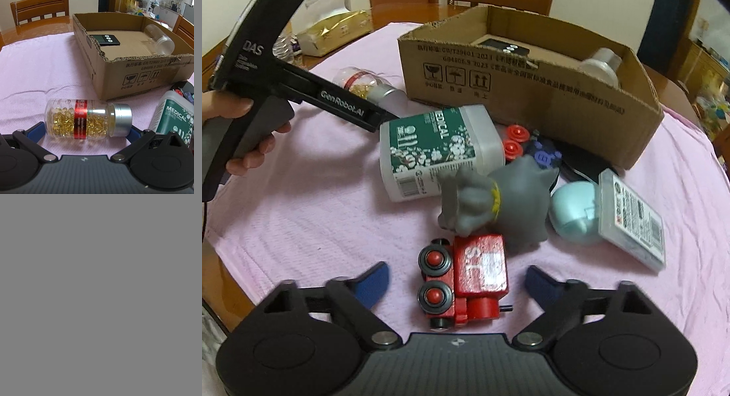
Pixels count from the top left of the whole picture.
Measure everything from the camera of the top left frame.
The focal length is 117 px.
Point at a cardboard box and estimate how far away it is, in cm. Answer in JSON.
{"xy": [145, 71], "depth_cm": 13.7}
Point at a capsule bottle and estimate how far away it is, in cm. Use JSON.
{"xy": [85, 118], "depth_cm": 10.9}
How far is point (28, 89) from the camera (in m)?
0.187
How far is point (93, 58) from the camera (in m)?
0.152
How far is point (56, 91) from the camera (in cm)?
18.4
